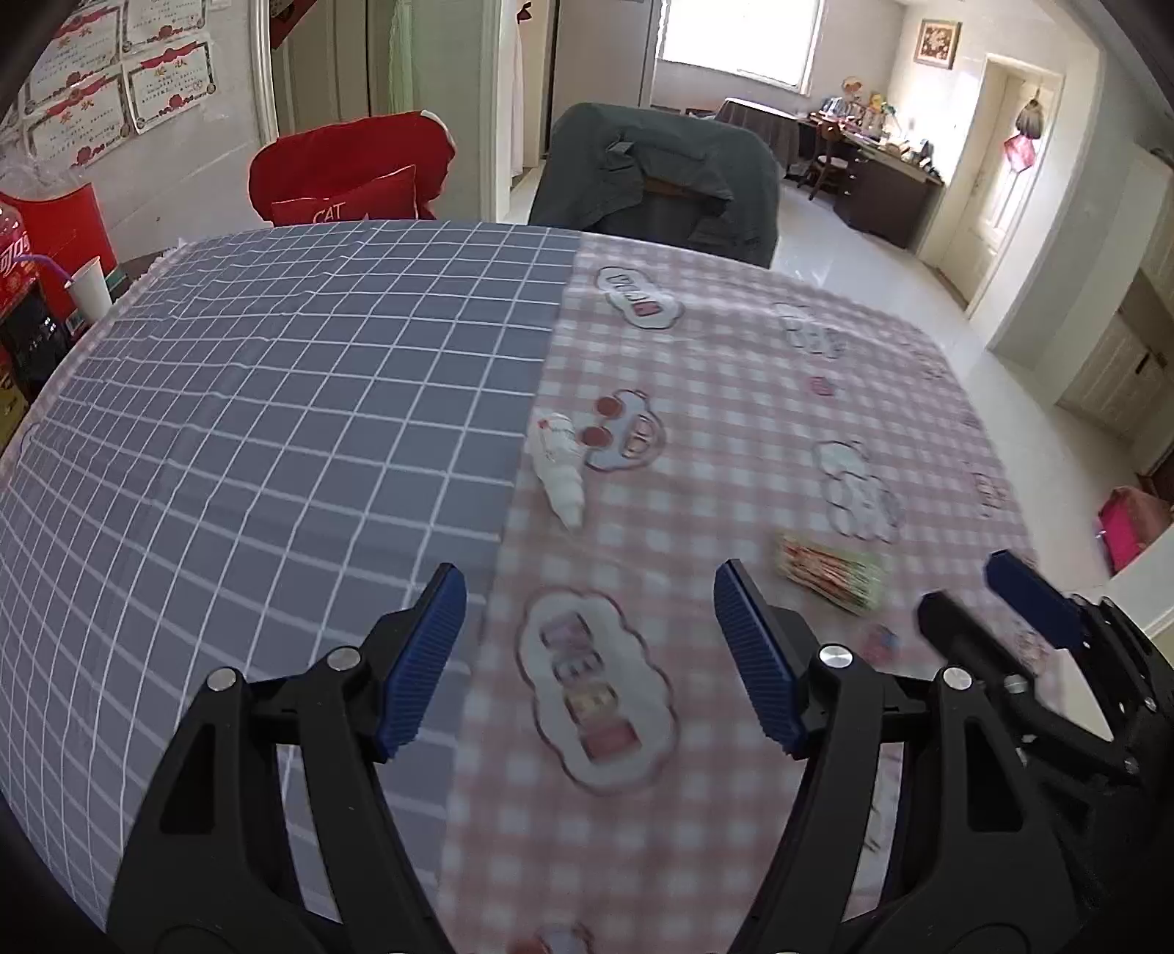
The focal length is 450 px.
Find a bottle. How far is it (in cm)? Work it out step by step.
Pixel: (552, 442)
Opposite edges: (543, 415), (582, 522)
Size in pixels = sqrt((582 - 543)**2 + (522 - 415)**2) = 114 px
Actual size ~ 5.9 cm
Depth = focal length * actual size / size in pixels = 450 * 5.9 / 114 = 23.3 cm
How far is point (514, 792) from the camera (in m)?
0.14
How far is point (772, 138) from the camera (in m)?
2.80
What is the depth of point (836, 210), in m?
3.06
